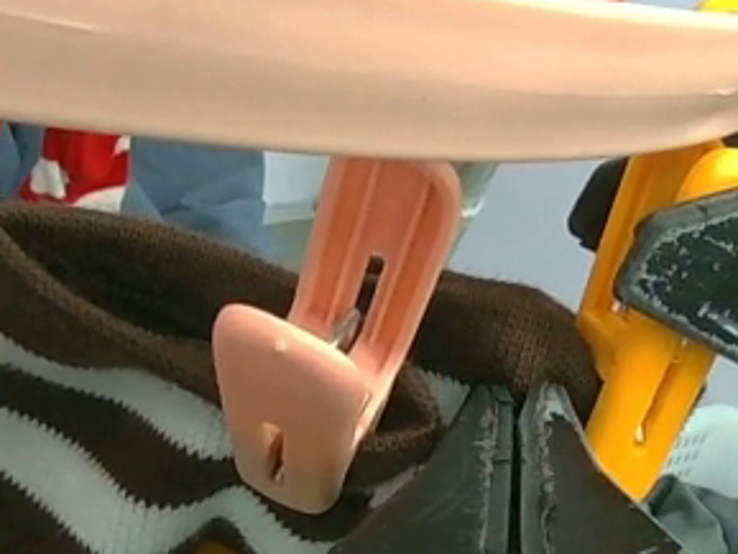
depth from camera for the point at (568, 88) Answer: 9.1 centimetres.
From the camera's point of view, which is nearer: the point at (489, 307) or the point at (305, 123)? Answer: The point at (305, 123).
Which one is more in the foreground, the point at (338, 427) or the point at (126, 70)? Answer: The point at (126, 70).
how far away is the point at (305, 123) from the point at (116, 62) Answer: 1.5 centimetres.
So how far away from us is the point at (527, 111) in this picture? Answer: 8.9 centimetres.
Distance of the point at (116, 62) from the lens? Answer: 7.4 centimetres.
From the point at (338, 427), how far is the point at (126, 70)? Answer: 6.3 centimetres.
